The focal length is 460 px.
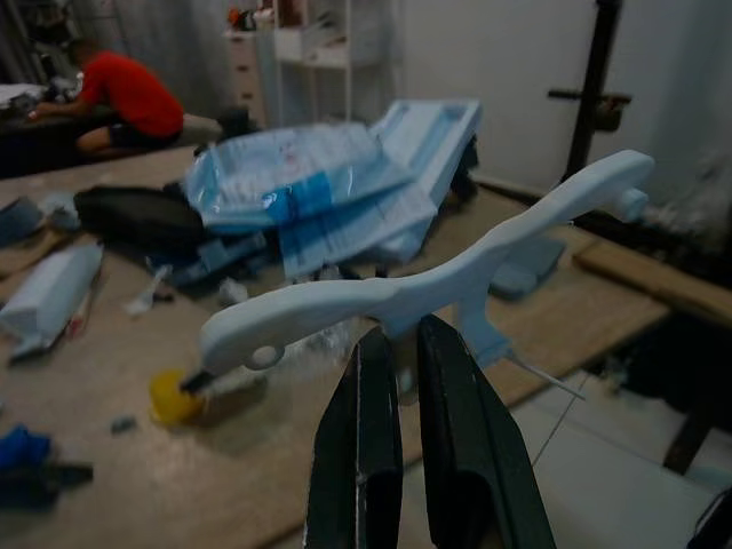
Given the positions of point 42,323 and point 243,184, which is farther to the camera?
point 243,184

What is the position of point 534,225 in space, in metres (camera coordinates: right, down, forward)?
(0.039, -0.010, 0.109)

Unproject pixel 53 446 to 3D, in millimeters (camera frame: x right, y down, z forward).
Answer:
(-165, 95, 250)

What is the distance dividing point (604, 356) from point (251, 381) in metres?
0.225

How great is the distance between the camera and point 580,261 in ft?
1.301

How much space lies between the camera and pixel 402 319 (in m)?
0.101

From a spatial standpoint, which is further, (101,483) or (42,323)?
(42,323)

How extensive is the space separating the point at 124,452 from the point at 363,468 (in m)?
0.228

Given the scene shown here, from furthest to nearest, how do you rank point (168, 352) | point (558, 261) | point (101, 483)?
point (558, 261) → point (168, 352) → point (101, 483)

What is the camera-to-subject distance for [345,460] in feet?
0.226

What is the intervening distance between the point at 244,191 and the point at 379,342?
0.340 m

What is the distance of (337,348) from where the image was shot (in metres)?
0.284

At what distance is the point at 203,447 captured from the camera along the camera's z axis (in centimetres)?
24.2

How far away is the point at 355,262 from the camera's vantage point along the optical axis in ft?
1.256

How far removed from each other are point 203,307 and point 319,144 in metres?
0.179

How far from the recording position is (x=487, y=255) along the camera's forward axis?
108 mm

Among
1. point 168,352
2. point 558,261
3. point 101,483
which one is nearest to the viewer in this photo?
point 101,483

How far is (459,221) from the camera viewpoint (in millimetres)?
462

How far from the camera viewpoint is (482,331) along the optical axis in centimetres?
12.1

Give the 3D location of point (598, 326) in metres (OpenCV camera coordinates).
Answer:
(0.163, 0.040, 0.325)

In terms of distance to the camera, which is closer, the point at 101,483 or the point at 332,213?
the point at 101,483

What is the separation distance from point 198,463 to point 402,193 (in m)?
0.263

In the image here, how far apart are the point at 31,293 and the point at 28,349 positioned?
4.9 centimetres
